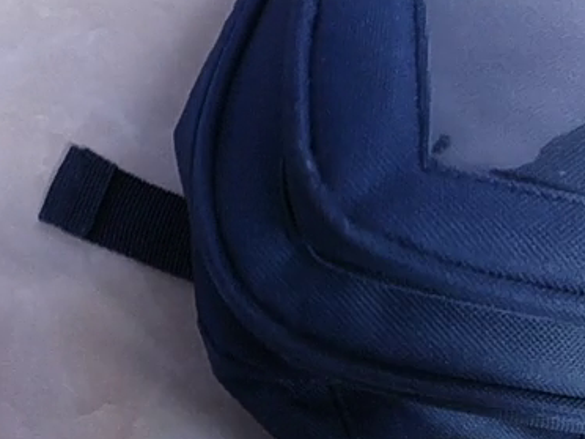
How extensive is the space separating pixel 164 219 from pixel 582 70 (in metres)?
0.12

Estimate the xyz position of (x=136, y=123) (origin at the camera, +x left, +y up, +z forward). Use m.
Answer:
(0.051, 0.031, 0.176)

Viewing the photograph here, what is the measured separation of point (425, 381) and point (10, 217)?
11.9 cm

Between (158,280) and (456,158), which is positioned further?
(158,280)

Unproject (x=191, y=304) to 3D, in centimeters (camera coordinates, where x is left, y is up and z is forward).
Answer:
(3.1, -2.5, 16.4)

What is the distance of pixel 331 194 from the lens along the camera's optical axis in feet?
0.29

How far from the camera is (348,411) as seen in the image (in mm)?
108

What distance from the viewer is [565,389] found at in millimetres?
89

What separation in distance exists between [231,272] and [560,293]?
0.06 meters

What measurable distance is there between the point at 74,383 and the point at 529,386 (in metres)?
0.11

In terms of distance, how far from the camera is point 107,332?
0.487ft

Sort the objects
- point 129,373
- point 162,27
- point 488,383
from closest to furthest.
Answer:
point 488,383, point 129,373, point 162,27

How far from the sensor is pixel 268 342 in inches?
3.70

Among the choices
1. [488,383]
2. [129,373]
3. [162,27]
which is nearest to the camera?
[488,383]

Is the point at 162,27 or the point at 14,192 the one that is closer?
the point at 14,192

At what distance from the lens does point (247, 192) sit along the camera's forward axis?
0.10 meters

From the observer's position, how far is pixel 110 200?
16.2 cm

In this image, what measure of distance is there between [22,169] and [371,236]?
11.3cm

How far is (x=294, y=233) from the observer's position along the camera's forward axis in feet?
0.31

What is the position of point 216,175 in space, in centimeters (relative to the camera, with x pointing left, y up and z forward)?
(1.4, 0.8, 10.2)

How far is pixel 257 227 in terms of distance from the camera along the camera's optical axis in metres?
0.10

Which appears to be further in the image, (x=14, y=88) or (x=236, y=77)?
(x=14, y=88)

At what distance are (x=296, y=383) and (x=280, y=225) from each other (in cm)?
3.6
